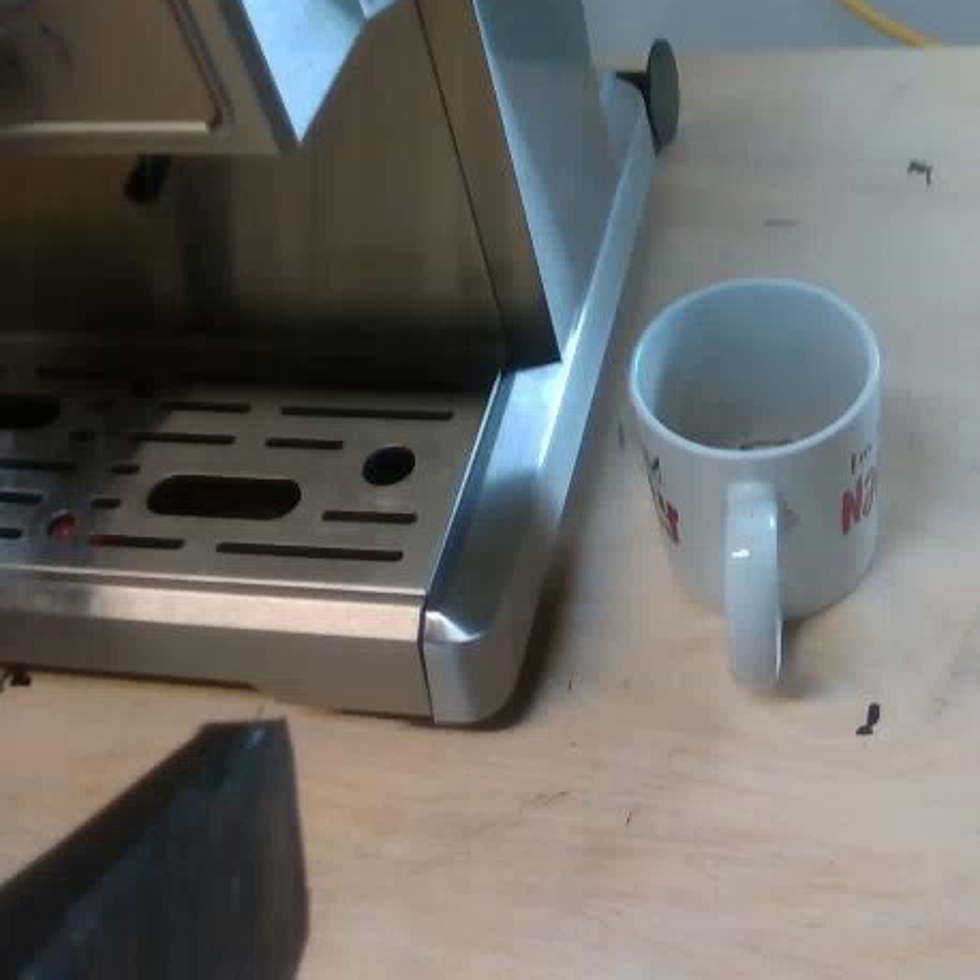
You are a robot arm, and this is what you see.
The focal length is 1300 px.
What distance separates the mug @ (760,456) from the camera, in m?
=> 0.401 metres or so.
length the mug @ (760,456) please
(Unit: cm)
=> About 14.0 centimetres.
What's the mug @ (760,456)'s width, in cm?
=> Best guess: 7.8 centimetres.
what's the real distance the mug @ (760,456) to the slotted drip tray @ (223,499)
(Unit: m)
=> ~0.200 metres
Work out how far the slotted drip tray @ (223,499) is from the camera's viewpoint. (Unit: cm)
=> Looks like 47.0 centimetres.
